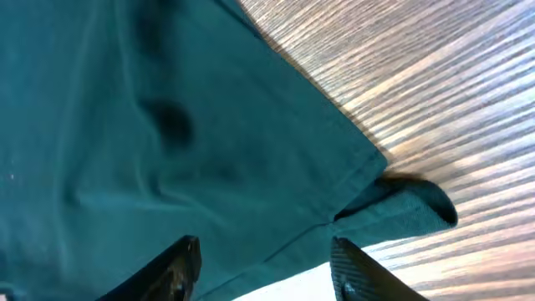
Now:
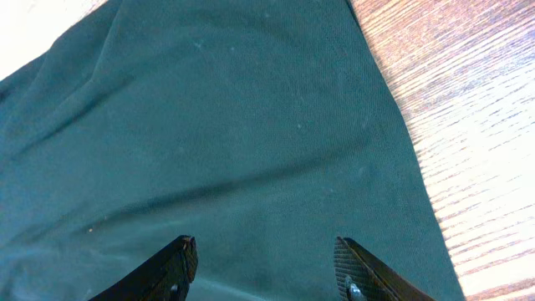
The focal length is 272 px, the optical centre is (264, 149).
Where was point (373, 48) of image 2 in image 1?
out of view
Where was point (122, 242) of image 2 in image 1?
[84, 195]
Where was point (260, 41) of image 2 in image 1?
out of view
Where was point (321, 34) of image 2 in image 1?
out of view
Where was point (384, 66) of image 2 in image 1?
out of view
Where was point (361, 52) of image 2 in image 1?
out of view
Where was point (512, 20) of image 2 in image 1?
out of view
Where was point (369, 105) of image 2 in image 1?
out of view
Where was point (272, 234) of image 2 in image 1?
[236, 188]
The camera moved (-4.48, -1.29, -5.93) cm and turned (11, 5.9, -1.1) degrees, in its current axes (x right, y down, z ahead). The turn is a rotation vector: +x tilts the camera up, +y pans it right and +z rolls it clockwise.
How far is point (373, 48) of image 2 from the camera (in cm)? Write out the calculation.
Match in image 1: out of view, so can't triangulate
Depth ≈ 17.8 cm
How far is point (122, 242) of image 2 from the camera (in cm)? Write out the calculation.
Match in image 1: (84, 195)
Lens distortion: small
Corrected for the turn = (84, 195) rotated by (-11, -5.9, 1.1) degrees = (27, 253)
Disparity in x = 27 − 122 = -95 px
Pixels from centre = 27 − 264 = -237 px
Depth = (focal length × move right − pixels from centre × move ahead) ÷ disparity = (272 × (-4.48) − (-237) × (-5.93)) ÷ (-95) = (-1218.56 − 1405.41) ÷ (-95) = -2623.97 ÷ (-95) = 27.6 cm
